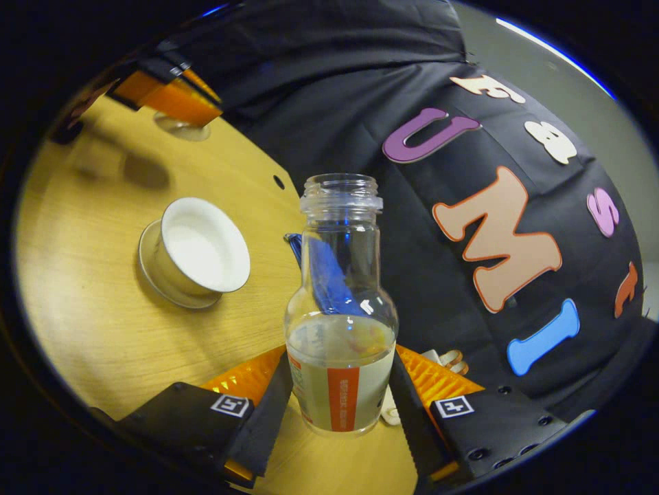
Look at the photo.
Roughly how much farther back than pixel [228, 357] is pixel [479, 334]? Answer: about 28.2 centimetres
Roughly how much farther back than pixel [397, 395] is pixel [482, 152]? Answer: about 44.0 centimetres
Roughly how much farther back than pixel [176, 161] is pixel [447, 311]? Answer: about 25.4 centimetres
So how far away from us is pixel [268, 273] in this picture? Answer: about 37.5 centimetres
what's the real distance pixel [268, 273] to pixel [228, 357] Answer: about 20.0 centimetres
